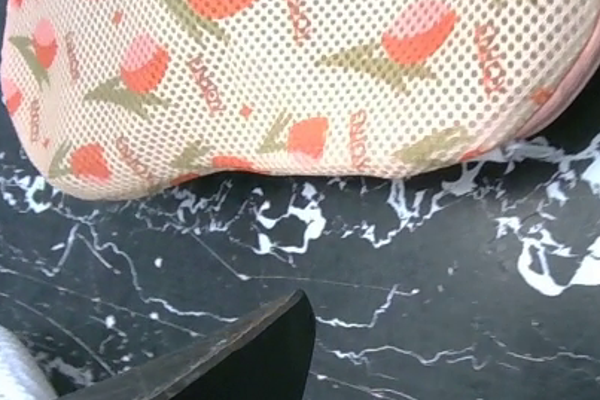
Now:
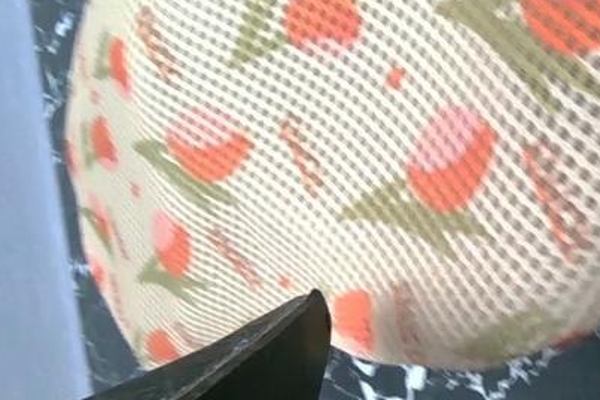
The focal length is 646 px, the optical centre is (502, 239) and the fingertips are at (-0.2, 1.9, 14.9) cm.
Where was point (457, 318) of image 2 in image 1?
[400, 132]
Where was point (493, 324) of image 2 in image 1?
[426, 136]
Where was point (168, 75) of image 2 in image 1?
out of view
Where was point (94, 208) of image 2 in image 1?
[38, 36]
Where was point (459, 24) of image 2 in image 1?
out of view
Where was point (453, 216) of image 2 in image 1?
[413, 67]
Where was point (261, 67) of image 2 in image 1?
out of view
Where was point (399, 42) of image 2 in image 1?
out of view
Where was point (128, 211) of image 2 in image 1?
[98, 36]
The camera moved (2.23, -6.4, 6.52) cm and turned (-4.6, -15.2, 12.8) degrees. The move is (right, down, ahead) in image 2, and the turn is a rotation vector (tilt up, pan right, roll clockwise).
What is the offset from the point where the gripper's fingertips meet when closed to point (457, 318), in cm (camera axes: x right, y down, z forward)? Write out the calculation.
Match in image 1: (400, 132)
Lens distortion: small
With the camera's turn undone = (400, 132) rotated by (4.6, 15.2, -12.8) degrees = (544, 86)
Disparity in y = 86 - 318 = -232 px
Pixels from centre = 86 - 239 = -153 px
Depth = (focal length * move down - pixels from centre * move ahead) / disparity = (646 * (-6.4) - (-153) * 6.52) / (-232) = (-4134.4 - (-997.56)) / (-232) = -3136.84 / (-232) = 13.5 cm
Right of the camera = (x - centre x) * depth / focal length = (457 - 502) * 13.5 / 646 = -0.9 cm
Down from the camera = (y - centre y) * depth / focal length = (318 - 239) * 13.5 / 646 = 1.7 cm
Offset = (right, down, depth) - fingertips = (-0.9, 1.7, 13.5) - (-0.2, 1.9, 14.9) = (-0.7, -0.2, -1.4) cm
Between the fingers? maybe
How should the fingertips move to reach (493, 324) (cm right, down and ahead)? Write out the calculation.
Match in image 1: (426, 136)
Lens distortion: small
With the camera's turn undone = (426, 136) rotated by (4.6, 15.2, -12.8) degrees = (570, 83)
Disparity in y = 83 - 324 = -241 px
Pixels from centre = 83 - 239 = -156 px
Depth = (focal length * move down - pixels from centre * move ahead) / disparity = (646 * (-6.4) - (-156) * 6.52) / (-241) = (-4134.4 - (-1017.12)) / (-241) = -3117.28 / (-241) = 12.9 cm
Right of the camera = (x - centre x) * depth / focal length = (493 - 502) * 12.9 / 646 = -0.2 cm
Down from the camera = (y - centre y) * depth / focal length = (324 - 239) * 12.9 / 646 = 1.7 cm
Offset = (right, down, depth) - fingertips = (-0.2, 1.7, 12.9) - (-0.2, 1.9, 14.9) = (0.0, -0.2, -2.0) cm
Between the fingers? maybe
